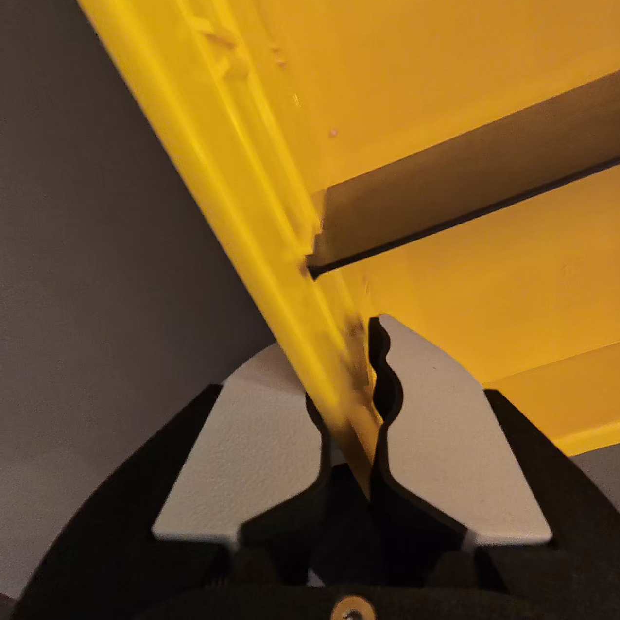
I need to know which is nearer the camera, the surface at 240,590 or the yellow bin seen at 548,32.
The surface at 240,590 and the yellow bin seen at 548,32 differ in depth, and the closer of them is the surface at 240,590.
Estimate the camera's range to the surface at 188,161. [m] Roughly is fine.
The surface at 188,161 has a depth from the camera of 0.07 m.
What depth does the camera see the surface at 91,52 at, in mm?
Looking through the camera, the surface at 91,52 is about 152 mm away.
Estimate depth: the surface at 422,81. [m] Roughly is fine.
The estimated depth of the surface at 422,81 from the camera is 0.14 m.
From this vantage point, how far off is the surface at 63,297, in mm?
The camera is separated from the surface at 63,297 by 198 mm.
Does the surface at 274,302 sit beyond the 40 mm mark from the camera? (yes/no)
Yes.
